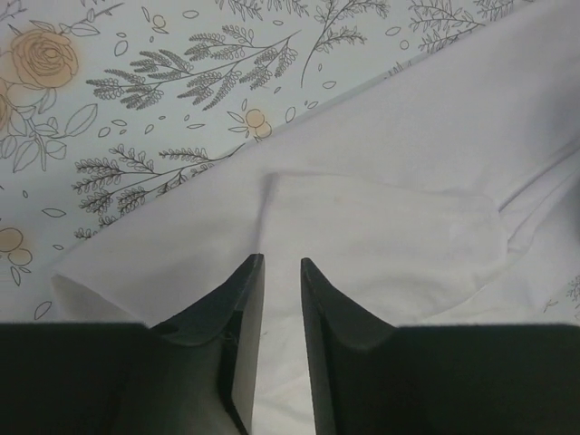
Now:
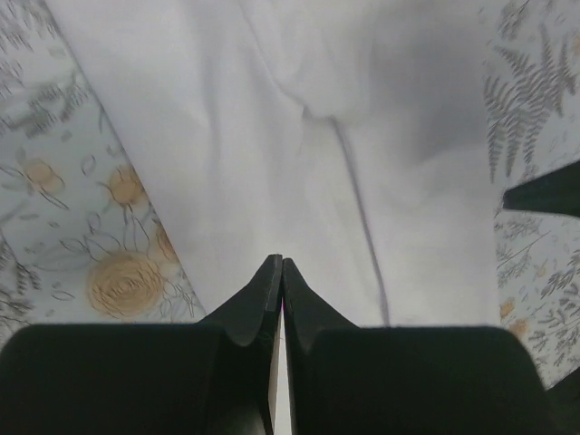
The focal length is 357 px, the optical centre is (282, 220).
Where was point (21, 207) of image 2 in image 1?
[239, 148]
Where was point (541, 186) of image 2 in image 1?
moved
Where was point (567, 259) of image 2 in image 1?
out of view
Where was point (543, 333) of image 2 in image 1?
out of view
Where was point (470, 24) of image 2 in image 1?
out of view
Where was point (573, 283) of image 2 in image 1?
out of view
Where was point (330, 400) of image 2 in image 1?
on the gripper
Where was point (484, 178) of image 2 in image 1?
out of view
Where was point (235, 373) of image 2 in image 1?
on the gripper
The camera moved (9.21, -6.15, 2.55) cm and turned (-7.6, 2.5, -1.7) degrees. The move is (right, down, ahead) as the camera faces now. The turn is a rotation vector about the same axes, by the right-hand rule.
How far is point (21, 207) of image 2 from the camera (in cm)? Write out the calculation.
In image 1: (239, 148)
Lens distortion: small
Corrected for the turn = (239, 148) rotated by (7.6, -2.5, 1.7) degrees = (224, 95)
Parallax in x = 224 − 21 = 203 px
Pixels from centre = 224 − 282 = -58 px
Depth = (focal length × move right − pixels from centre × move ahead) / parallax = (357 × 9.21 − (-58) × 2.55) / 203 = (3287.97 − (-147.9)) / 203 = 3435.87 / 203 = 16.9 cm
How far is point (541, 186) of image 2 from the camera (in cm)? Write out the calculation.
In image 1: it moved, so can't triangulate
Estimated depth ≈ 17.3 cm
